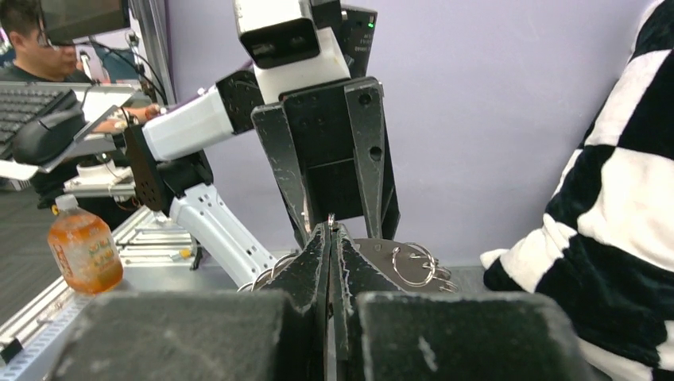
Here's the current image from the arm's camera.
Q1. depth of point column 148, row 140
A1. 18 in

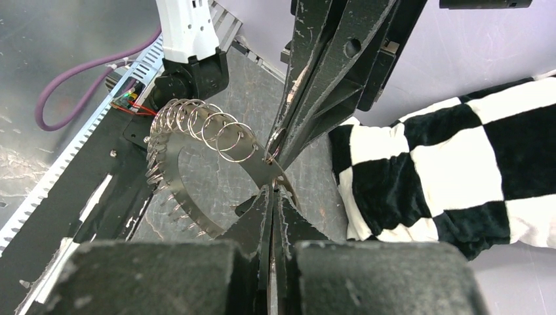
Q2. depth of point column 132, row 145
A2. 17 in

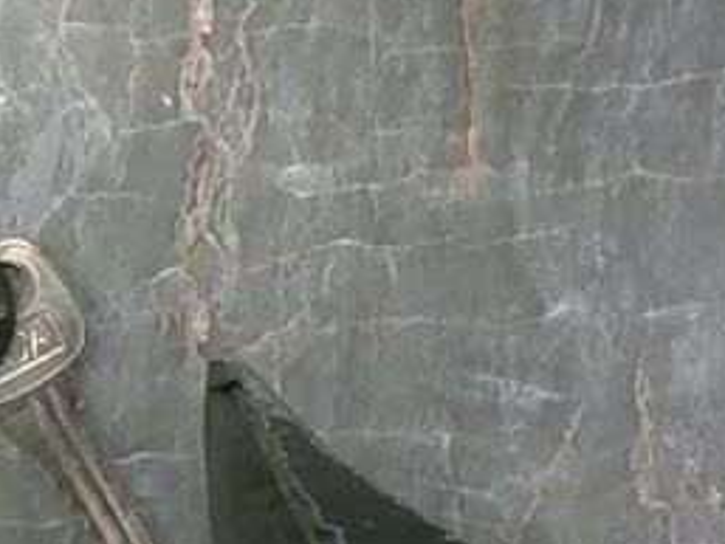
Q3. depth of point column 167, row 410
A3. 7 in

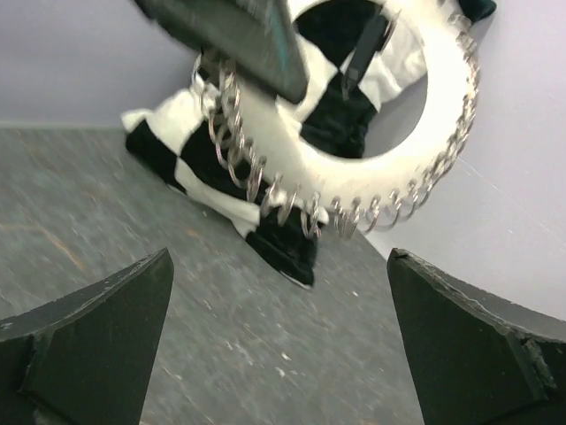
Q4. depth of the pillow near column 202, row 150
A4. 23 in

